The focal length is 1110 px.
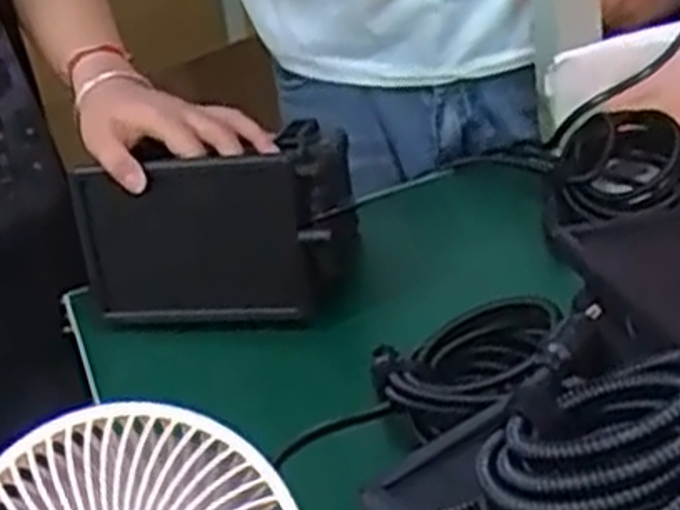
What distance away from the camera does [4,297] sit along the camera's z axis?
871mm

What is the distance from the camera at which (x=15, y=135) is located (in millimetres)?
912

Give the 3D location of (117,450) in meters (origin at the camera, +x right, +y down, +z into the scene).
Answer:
(-0.095, 0.083, 0.482)

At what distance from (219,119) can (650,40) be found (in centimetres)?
34.0

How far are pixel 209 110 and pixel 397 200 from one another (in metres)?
0.21

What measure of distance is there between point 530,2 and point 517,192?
0.512ft

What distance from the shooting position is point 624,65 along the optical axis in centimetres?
84.8

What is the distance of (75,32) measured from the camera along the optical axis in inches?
43.89

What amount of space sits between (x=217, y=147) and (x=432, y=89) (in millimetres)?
240

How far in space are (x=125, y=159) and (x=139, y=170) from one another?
0.52 inches

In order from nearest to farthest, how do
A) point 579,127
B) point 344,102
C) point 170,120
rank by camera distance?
point 170,120 < point 579,127 < point 344,102

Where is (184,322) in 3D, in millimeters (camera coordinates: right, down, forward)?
(-111, 48, 798)

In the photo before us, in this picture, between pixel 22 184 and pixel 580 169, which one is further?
pixel 22 184

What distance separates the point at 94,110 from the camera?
80.1 cm

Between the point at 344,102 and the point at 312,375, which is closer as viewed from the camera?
the point at 312,375

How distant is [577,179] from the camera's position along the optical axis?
0.82 metres

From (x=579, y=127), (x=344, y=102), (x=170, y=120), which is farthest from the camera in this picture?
(x=344, y=102)

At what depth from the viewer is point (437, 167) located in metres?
0.97

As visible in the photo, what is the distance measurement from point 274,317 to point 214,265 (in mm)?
55

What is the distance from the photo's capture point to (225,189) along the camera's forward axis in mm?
762

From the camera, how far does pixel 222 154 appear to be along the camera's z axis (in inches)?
30.36

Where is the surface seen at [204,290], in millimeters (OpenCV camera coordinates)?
(-95, 25, 784)

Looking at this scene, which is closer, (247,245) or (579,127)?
(247,245)
